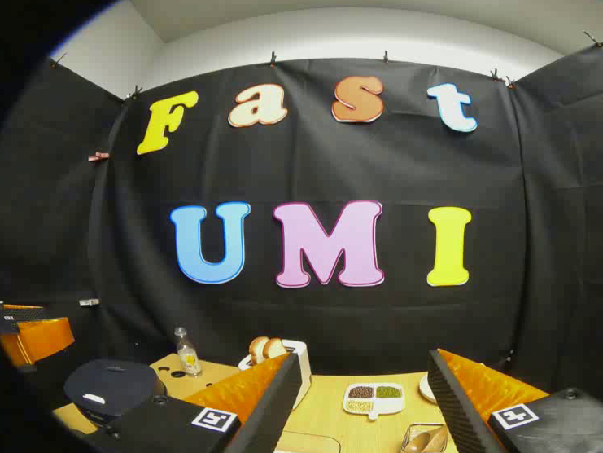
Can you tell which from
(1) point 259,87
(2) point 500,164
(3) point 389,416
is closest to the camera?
(3) point 389,416

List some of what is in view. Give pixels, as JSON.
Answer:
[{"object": "tabletop", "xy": [369, 444]}]

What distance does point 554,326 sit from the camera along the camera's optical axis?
53.5 centimetres

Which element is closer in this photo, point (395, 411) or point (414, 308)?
point (395, 411)

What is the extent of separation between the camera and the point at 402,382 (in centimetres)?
58.7

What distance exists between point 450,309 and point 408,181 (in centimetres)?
54.7

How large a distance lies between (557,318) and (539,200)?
1.797 feet

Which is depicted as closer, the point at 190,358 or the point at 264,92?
the point at 190,358

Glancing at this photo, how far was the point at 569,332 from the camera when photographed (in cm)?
46.0

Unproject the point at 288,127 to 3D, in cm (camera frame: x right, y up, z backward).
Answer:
(-6.6, 41.8, -92.4)

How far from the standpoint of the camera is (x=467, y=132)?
2.820ft

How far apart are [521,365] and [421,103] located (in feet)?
4.371

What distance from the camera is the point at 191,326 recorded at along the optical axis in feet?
2.895

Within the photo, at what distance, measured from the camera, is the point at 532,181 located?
2.483ft

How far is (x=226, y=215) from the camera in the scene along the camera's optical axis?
2.969 ft

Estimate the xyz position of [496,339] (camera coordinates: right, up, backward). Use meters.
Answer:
(0.744, -0.513, -0.726)

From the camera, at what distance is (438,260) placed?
2.635 feet

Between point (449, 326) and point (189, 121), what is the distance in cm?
135.7
